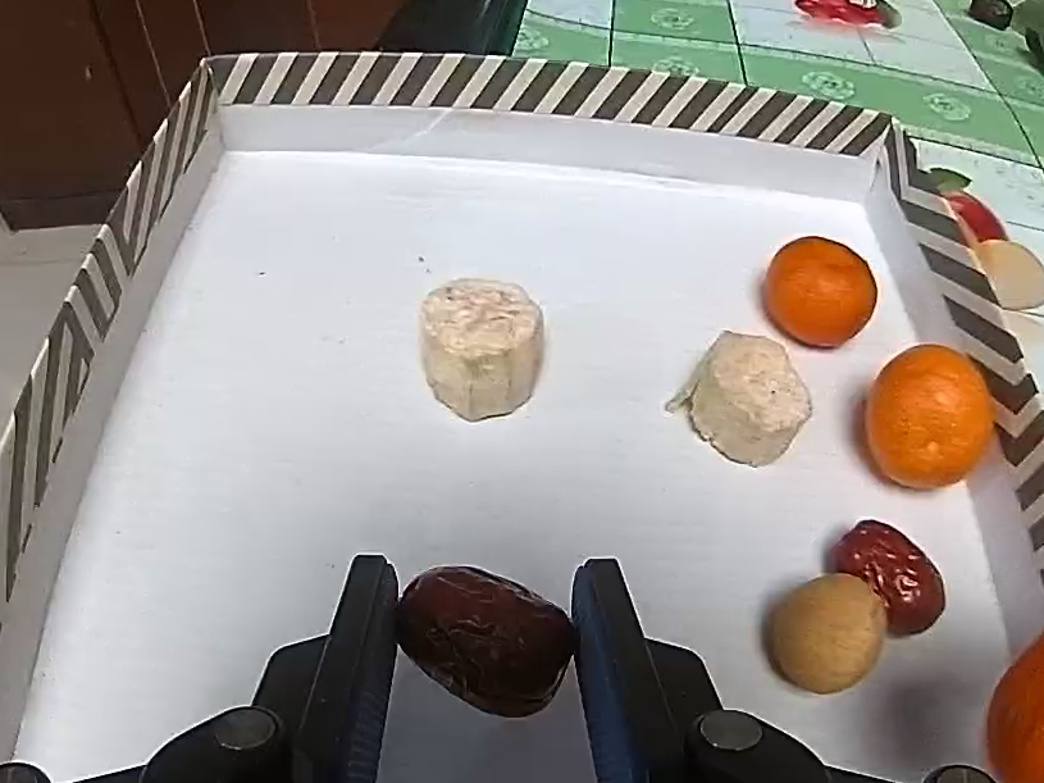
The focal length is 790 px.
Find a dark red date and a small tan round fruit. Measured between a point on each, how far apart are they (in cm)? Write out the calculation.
Dark red date: pixel (488, 640), depth ≈ 11.2 cm
Small tan round fruit: pixel (828, 633), depth ≈ 13.6 cm
Difference across the image ≈ 6.6 cm
Depth difference = 13.6 − 11.2 = 2.4 cm
Distance = √(difference across the image² + depth difference²) = √(6.6² + 2.4²) = 7.0 cm
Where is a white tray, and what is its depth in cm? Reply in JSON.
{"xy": [287, 278], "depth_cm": 21.2}
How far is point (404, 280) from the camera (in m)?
0.214
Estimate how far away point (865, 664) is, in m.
0.134
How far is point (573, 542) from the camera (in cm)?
16.9
